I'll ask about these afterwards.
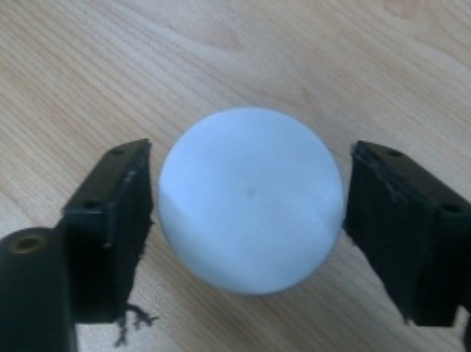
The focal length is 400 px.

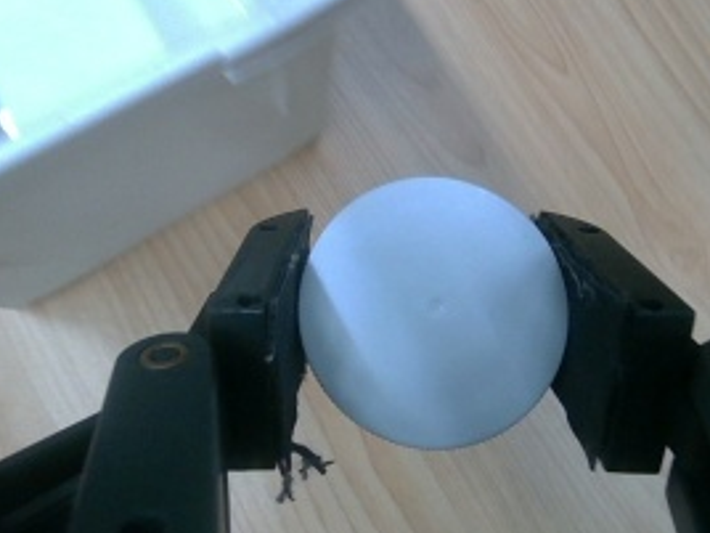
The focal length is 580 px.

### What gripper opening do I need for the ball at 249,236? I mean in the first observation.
approximately 34mm

